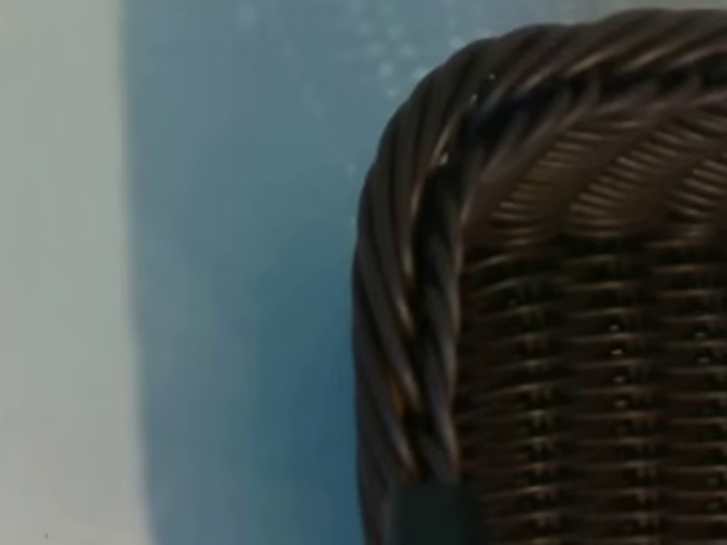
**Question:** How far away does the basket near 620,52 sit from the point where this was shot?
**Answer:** The camera is 6.9 inches from the basket near 620,52.

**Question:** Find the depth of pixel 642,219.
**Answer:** 8.2 inches from the camera.

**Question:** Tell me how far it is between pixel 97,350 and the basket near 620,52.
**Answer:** I'd say 3.7 inches.

